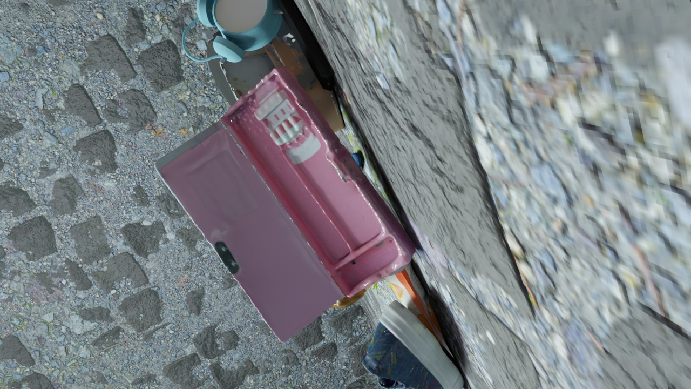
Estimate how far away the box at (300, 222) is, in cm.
51.1
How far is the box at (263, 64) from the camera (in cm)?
59.0
